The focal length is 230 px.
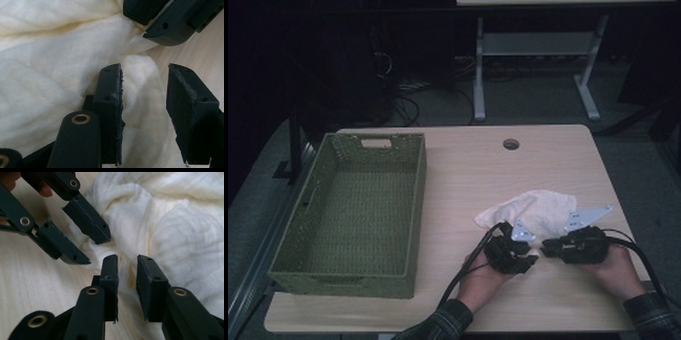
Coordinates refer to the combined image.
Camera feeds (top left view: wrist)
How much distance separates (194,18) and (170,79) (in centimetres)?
3.1

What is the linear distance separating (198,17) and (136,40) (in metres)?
0.032

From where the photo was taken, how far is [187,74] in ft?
0.292

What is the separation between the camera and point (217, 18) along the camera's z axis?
0.153 meters

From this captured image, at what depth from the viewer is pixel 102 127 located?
2.90 inches

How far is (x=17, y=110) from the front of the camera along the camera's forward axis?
9.0 centimetres

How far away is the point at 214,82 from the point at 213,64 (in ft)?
0.040

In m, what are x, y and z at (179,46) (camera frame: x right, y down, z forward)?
(0.043, -0.024, 0.141)

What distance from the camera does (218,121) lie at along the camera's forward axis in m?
0.069

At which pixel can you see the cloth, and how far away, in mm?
(7,48), 114 mm

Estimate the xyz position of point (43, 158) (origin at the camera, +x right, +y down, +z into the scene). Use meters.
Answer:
(-0.019, 0.021, 0.067)

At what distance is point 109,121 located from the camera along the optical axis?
7.3 cm

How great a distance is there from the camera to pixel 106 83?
3.28 inches

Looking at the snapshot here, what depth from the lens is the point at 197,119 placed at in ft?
0.235

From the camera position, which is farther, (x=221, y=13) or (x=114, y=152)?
(x=221, y=13)

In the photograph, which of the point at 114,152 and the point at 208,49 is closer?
the point at 114,152

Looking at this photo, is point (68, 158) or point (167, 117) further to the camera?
point (167, 117)

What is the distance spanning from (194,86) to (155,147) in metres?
0.040
